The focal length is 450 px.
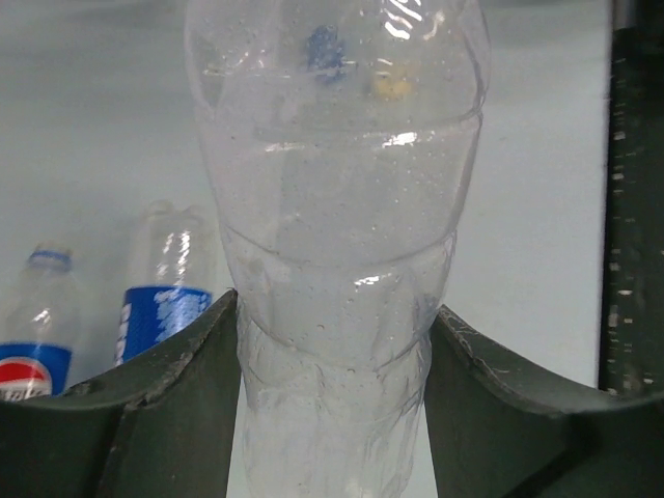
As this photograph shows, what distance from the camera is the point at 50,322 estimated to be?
35.4cm

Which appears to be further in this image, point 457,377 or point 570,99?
point 570,99

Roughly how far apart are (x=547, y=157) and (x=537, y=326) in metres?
0.127

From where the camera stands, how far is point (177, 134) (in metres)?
0.425

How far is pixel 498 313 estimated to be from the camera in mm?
297

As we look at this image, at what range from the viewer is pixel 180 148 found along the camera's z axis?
0.419m

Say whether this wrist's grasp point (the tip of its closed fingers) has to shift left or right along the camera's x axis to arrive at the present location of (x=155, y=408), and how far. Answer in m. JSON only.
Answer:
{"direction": "left", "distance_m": 0.030}

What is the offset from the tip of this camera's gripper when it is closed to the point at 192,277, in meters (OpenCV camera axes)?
(-0.101, 0.003, 0.174)

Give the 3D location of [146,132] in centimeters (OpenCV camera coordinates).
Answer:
(-18.0, -11.4, 43.7)

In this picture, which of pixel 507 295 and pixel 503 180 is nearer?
pixel 507 295

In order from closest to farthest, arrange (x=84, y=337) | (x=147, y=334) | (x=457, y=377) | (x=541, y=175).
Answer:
(x=457, y=377) < (x=147, y=334) < (x=541, y=175) < (x=84, y=337)

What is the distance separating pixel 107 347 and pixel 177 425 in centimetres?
32.4

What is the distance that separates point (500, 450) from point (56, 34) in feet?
2.123

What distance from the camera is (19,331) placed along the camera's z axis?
0.339 metres

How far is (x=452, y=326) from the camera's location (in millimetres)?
111

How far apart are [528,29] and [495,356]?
1.208 ft

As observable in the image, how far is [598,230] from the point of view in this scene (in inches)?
11.78

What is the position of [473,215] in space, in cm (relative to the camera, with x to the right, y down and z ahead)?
(10.4, -2.5, 32.5)

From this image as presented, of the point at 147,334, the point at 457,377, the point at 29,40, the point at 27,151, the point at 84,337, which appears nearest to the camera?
the point at 457,377

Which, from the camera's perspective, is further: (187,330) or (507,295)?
(507,295)

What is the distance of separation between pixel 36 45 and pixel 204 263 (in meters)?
0.409

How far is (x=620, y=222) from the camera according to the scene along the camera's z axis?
295mm

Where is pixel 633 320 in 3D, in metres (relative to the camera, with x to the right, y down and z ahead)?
(0.189, 0.045, 0.273)

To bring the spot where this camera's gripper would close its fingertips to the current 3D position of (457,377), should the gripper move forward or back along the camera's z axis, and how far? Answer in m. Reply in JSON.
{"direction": "back", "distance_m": 0.057}

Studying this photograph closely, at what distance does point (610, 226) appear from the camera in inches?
11.67

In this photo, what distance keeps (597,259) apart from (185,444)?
0.293 m

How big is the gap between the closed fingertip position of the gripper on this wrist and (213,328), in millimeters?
48
